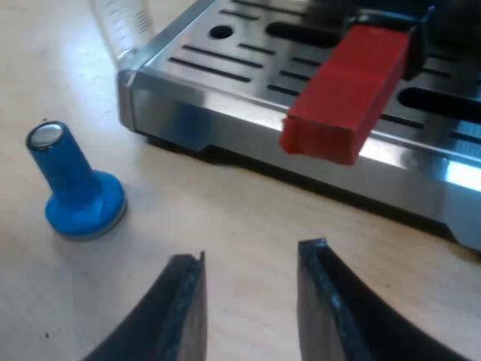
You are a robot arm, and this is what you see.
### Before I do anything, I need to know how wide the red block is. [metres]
0.022 m

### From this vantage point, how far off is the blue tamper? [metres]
0.322 m

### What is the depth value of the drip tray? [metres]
0.329 m

